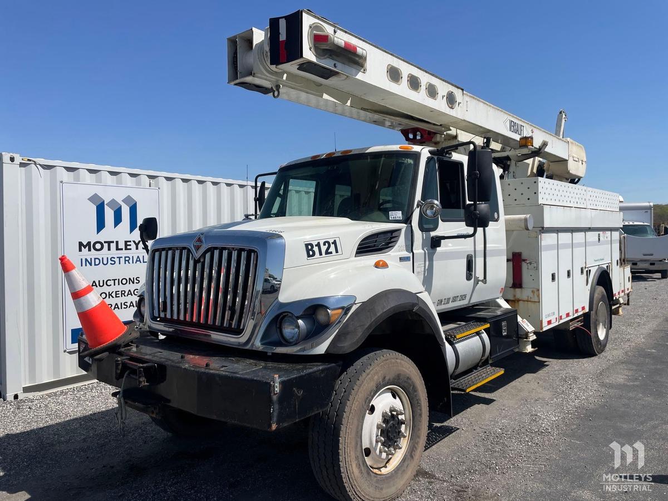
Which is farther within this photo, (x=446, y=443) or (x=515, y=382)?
(x=515, y=382)

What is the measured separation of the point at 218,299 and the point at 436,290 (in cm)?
190

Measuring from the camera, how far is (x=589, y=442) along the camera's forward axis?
14.3 feet

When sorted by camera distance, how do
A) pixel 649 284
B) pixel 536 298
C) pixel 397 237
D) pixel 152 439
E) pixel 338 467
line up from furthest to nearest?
pixel 649 284, pixel 536 298, pixel 152 439, pixel 397 237, pixel 338 467

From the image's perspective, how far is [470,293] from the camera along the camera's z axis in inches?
191

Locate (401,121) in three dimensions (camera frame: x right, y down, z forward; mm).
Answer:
(753, -1435, 5703)

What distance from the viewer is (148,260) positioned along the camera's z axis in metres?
4.02

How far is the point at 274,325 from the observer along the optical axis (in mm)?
3125

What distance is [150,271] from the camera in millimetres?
3971

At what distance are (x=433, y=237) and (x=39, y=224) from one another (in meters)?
4.70

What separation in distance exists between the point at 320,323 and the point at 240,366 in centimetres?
52

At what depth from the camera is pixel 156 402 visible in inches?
128

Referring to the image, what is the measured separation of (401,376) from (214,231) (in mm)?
1626

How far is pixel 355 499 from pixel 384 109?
12.6ft

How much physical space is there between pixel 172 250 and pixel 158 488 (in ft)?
5.66

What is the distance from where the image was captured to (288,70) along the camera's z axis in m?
4.12

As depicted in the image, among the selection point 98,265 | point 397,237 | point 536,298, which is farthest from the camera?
point 98,265

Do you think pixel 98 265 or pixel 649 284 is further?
pixel 649 284

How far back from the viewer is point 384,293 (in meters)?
3.41

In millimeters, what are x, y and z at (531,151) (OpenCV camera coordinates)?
(2782, -1393, 7223)

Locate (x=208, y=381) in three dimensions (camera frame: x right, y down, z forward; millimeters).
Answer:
(-706, 738, 2883)

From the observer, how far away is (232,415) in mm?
2791

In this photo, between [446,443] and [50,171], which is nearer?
[446,443]
